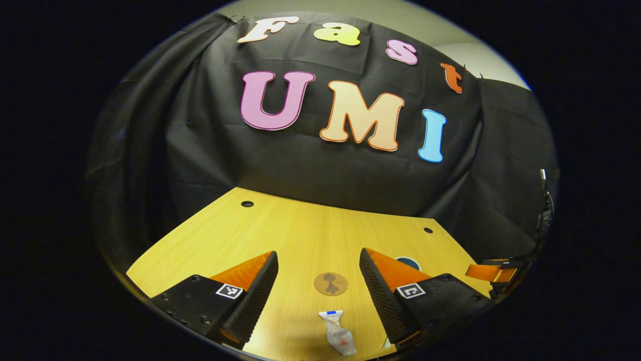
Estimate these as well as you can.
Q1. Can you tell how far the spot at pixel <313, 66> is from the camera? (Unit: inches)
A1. 19.7 in from the camera.

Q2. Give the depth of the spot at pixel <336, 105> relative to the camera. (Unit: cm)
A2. It's 56.8 cm away.

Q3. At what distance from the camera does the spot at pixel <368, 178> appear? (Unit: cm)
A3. Its depth is about 69.5 cm.

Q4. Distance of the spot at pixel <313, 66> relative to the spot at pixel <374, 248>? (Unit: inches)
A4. About 33.5 in, straight-line.

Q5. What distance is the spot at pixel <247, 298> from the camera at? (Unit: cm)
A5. Its depth is about 6.4 cm.

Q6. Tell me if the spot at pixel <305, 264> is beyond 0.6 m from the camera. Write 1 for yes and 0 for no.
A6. 0

